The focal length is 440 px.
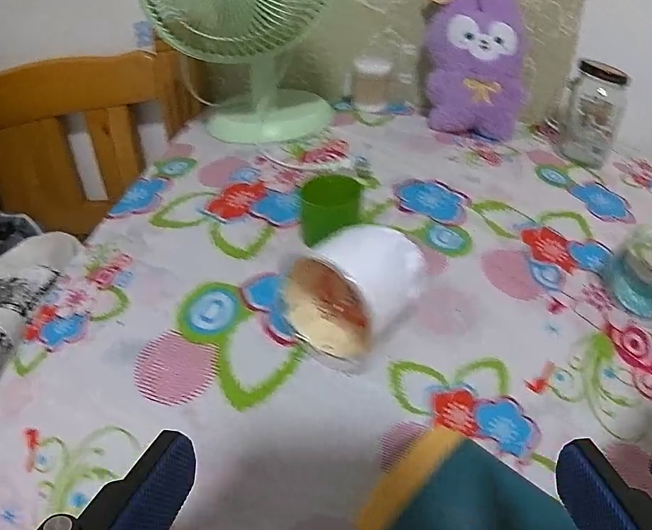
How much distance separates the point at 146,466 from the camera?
91 mm

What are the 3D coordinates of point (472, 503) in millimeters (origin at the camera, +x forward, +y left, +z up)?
(142, -55, -91)

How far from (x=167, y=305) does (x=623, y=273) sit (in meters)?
0.378

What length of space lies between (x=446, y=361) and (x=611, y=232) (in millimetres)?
273

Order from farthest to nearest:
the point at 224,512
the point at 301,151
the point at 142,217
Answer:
1. the point at 301,151
2. the point at 142,217
3. the point at 224,512

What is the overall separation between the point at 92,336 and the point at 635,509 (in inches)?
12.95

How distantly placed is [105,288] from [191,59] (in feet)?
1.332

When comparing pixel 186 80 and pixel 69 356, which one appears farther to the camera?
pixel 186 80

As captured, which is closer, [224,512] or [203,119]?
[224,512]

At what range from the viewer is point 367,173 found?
1.503 feet

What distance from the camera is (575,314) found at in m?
0.297

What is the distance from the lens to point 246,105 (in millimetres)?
578

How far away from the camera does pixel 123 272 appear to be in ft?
1.118

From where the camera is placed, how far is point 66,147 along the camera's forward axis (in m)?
0.718

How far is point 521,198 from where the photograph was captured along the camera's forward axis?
1.412ft

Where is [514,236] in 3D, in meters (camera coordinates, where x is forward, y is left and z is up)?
(0.375, -0.173, 0.029)

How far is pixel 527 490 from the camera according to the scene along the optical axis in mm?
147

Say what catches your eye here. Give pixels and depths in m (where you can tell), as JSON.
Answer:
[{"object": "green cup", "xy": [330, 210], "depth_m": 0.330}, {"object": "purple plush toy", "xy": [479, 64], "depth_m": 0.498}, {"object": "white cup", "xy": [352, 298]}, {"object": "green fan", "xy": [242, 8], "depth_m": 0.388}, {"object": "glass jar", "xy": [596, 114]}]
